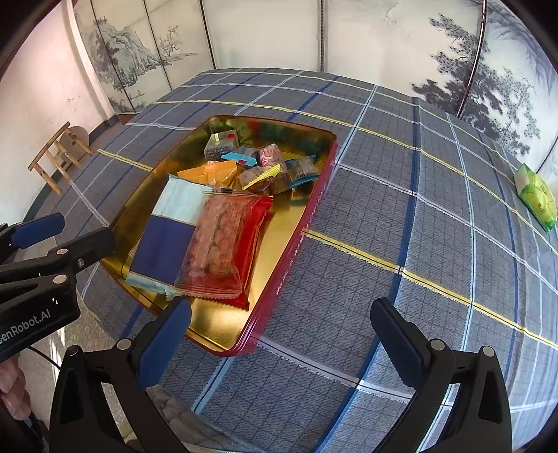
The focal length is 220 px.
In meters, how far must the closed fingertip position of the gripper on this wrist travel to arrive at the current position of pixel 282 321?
0.051

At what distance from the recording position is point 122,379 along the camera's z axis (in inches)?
1.67

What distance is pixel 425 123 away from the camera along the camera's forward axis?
0.320 meters

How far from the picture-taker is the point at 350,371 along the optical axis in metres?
0.141

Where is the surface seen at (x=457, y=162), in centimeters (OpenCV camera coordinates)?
(30.8, -12.9, 26.0)

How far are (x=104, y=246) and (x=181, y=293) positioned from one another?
76 millimetres

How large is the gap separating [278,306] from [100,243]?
0.144m

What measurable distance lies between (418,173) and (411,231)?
0.105m

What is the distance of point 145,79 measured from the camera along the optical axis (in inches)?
36.73

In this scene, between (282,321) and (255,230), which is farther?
(255,230)

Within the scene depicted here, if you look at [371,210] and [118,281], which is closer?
[118,281]

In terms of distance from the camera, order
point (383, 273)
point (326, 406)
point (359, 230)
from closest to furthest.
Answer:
point (326, 406)
point (383, 273)
point (359, 230)

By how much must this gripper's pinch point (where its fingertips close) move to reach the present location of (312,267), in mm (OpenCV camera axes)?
(28, -9, 61)

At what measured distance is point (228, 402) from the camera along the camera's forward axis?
13.3 cm

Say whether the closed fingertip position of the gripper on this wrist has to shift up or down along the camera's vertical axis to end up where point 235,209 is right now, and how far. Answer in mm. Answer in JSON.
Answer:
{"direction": "up", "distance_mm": 60}

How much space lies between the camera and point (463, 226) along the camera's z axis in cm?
19.9

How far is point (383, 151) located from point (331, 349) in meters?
0.268

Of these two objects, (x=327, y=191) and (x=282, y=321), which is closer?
(x=282, y=321)

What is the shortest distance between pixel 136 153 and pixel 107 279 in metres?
0.250

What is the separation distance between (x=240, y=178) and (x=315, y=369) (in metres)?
0.187

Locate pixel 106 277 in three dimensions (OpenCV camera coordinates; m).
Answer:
(-0.209, 0.049, 0.193)

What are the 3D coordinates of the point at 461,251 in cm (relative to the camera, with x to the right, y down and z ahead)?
(21.0, 1.8, 18.3)

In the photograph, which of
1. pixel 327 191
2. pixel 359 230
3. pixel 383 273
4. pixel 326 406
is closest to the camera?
pixel 326 406

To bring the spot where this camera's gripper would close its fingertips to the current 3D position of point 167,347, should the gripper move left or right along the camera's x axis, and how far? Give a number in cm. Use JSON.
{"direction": "left", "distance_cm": 4.8}

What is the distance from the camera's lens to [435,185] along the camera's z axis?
0.234 meters

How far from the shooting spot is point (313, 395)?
13.4cm

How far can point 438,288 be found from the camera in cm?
16.7
